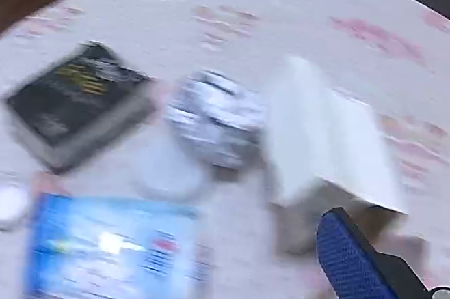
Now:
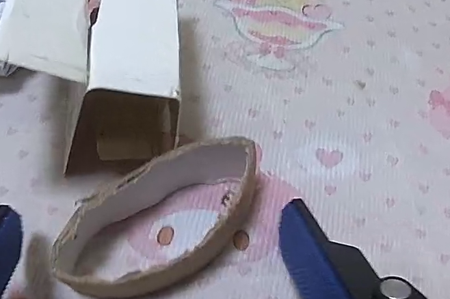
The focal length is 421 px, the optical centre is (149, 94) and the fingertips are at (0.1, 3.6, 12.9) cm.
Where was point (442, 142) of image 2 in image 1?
out of view
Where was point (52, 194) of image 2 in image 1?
[281, 267]
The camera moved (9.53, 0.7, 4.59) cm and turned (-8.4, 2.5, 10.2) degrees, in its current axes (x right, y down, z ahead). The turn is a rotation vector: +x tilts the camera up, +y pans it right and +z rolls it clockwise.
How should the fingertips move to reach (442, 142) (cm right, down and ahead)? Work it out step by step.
Match in image 1: out of view, so can't triangulate
Estimated depth ≈ 12.7 cm
Right of the camera ≈ 10.8 cm
Down from the camera ≈ 1.8 cm
Offset = (right, down, depth) − fingertips = (10.8, 1.8, 12.7) − (0.1, 3.6, 12.9) = (10.7, -1.8, -0.2) cm
Would the fingertips close on that exact spot? no
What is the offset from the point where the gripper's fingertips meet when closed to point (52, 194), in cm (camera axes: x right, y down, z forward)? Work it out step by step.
Match in image 1: (281, 267)
Lens distortion: too large to triangulate
Estimated depth ≈ 13.7 cm
Right of the camera ≈ -3.3 cm
Down from the camera ≈ 3.4 cm
Offset = (right, down, depth) − fingertips = (-3.3, 3.4, 13.7) − (0.1, 3.6, 12.9) = (-3.4, -0.2, 0.8) cm
Would the fingertips close on that exact spot? maybe
